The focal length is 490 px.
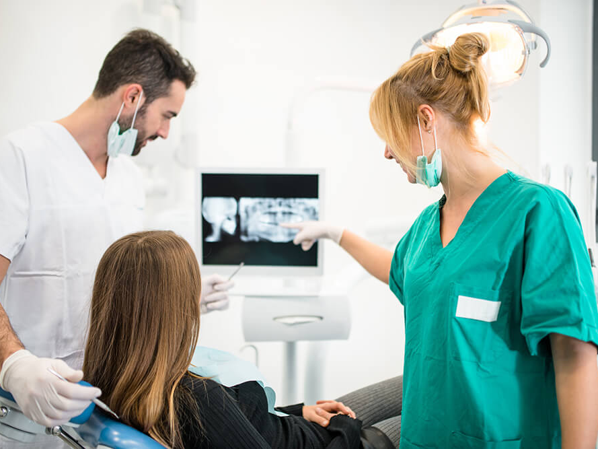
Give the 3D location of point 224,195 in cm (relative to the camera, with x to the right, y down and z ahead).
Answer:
(-27, -11, 179)

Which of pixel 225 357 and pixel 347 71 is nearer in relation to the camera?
pixel 225 357

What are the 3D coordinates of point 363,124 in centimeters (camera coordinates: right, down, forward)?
(35, -55, 268)

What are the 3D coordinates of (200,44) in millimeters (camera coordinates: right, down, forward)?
(-505, -919, 2518)

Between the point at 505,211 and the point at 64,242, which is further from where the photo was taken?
the point at 64,242

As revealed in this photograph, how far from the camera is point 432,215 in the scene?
116cm

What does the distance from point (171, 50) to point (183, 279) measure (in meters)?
0.88

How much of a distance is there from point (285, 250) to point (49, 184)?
79 centimetres

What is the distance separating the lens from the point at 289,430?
3.63 feet

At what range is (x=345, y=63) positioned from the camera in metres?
2.64

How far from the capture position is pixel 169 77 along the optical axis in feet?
5.05

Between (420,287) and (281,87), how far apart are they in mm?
1823

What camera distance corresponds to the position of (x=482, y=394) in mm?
918

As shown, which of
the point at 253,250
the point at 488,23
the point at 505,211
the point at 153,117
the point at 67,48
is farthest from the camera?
the point at 67,48

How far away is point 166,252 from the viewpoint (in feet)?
3.23

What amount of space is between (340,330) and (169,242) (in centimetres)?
95

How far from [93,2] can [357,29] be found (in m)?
1.32

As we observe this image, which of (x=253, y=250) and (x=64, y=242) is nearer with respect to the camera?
(x=64, y=242)

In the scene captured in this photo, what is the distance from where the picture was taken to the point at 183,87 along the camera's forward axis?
5.28 ft

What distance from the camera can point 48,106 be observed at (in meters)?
2.28

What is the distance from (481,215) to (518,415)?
0.39 m

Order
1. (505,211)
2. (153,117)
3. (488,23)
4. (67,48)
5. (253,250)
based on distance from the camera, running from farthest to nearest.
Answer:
(67,48) > (253,250) > (153,117) > (488,23) > (505,211)

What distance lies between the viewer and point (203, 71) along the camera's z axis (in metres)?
2.53
